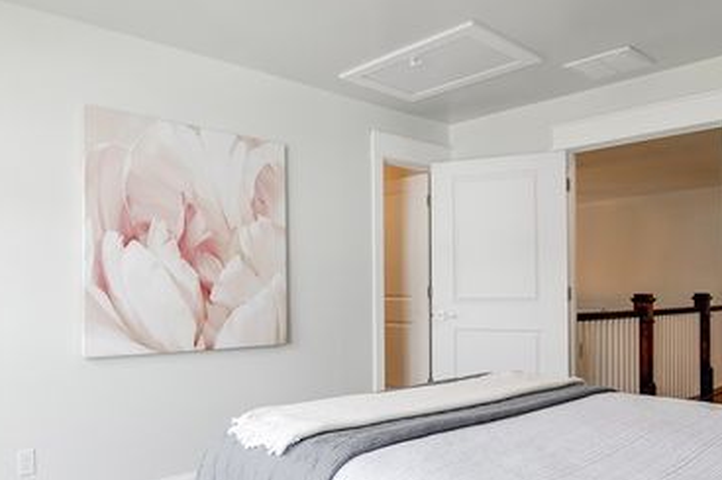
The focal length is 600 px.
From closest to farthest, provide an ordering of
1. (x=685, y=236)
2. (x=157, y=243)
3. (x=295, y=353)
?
1. (x=157, y=243)
2. (x=295, y=353)
3. (x=685, y=236)

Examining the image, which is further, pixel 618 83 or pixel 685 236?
pixel 685 236

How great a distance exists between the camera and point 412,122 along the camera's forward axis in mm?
4417

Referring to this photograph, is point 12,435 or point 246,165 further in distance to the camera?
point 246,165

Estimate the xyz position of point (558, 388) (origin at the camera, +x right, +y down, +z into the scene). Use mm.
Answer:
(752, 585, 2394)

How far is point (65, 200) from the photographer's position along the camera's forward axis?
265 centimetres

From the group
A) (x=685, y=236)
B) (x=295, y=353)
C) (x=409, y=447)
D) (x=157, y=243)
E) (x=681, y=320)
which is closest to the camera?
(x=409, y=447)

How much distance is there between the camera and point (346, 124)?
156 inches

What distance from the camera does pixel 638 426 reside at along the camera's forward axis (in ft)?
6.12

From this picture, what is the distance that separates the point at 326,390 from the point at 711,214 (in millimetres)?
6067

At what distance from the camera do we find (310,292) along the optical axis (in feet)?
12.0

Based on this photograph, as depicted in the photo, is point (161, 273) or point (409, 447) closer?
point (409, 447)

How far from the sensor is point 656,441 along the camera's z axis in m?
1.69

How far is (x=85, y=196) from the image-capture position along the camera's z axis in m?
2.66

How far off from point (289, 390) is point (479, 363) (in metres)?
1.39

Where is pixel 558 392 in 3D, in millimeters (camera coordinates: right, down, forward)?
(728, 581, 2315)

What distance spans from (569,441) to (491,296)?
2.52 meters

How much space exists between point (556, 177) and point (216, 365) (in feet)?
8.04

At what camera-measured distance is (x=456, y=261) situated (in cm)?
428

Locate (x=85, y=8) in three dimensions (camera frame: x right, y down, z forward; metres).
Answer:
(-1.24, -1.03, 2.64)

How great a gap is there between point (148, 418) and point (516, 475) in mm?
2120

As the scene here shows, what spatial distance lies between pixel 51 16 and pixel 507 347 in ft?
10.7

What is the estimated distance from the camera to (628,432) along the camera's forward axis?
1788 mm
